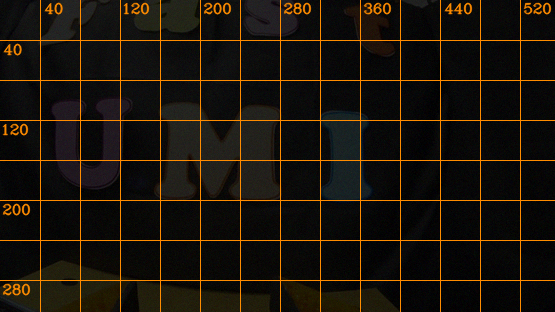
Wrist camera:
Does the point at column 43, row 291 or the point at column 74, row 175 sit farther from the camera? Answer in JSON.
{"value": "point at column 74, row 175"}
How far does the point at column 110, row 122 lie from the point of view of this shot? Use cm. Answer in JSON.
{"value_cm": 70.0}
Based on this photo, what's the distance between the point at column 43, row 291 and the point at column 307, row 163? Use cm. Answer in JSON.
{"value_cm": 94.6}
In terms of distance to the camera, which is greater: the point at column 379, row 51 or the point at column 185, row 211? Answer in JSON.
{"value": "point at column 379, row 51"}
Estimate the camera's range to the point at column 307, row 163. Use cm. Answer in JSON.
{"value_cm": 84.3}
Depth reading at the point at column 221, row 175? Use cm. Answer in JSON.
{"value_cm": 77.4}
